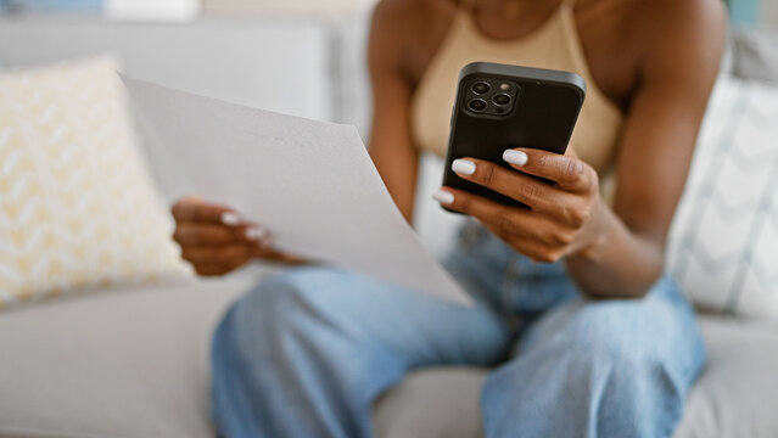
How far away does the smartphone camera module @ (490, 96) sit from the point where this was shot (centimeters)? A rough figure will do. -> The camera is 60 cm from the smartphone camera module @ (490, 96).
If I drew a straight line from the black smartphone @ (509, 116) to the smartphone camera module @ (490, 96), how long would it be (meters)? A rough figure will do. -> About 0.02 m apart.
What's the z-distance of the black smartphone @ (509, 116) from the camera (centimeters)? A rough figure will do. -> Looks like 61 cm.
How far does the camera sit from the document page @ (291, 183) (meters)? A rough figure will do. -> 0.70 m, roughly.
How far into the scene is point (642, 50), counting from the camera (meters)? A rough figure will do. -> It's about 0.81 m away.
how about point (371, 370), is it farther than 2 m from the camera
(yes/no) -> no
